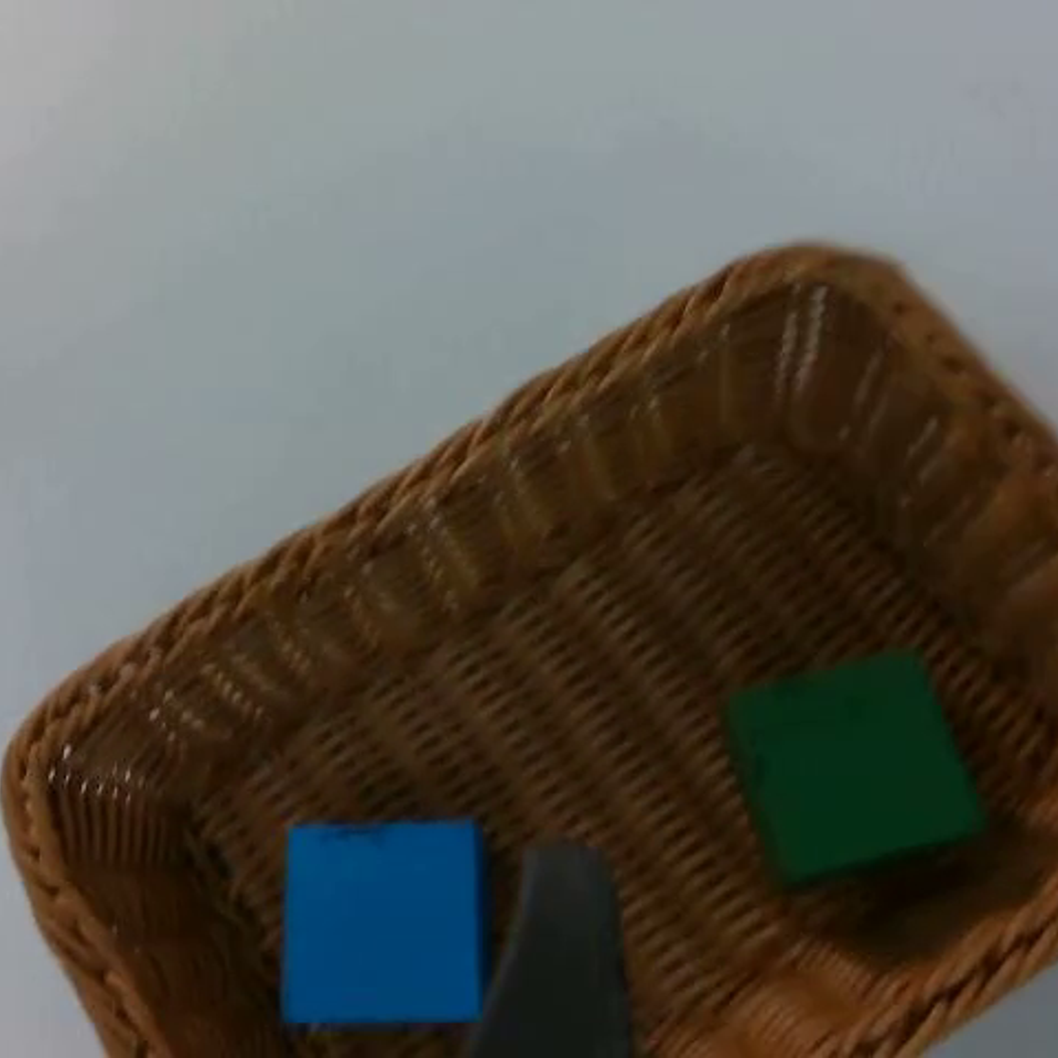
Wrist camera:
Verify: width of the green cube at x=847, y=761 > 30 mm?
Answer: yes
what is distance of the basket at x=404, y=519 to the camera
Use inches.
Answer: 14.7 in
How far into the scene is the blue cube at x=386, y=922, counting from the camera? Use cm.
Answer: 34.2 cm
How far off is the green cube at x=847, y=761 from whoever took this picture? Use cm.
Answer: 34.1 cm
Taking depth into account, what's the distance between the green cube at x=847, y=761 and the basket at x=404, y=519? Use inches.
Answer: 5.3 in
